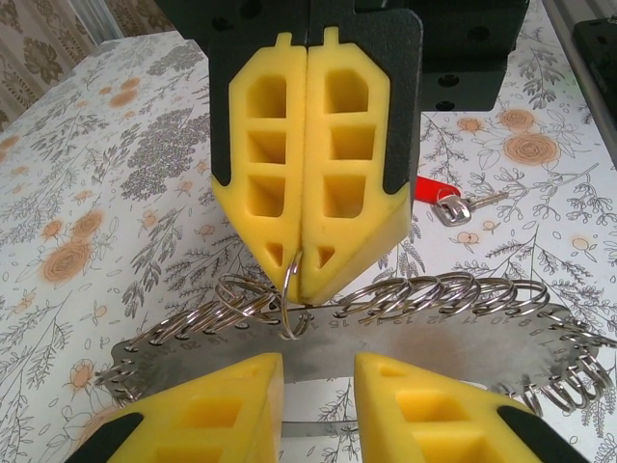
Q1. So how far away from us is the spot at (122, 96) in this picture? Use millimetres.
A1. 517 mm

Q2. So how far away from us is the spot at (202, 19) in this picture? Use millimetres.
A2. 108 mm

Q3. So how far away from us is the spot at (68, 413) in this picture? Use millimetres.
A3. 234 mm

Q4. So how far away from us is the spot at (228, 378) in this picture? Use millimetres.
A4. 77 mm

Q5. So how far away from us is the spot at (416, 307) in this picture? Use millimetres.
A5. 108 mm

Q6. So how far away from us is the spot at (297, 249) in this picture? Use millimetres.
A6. 94 mm

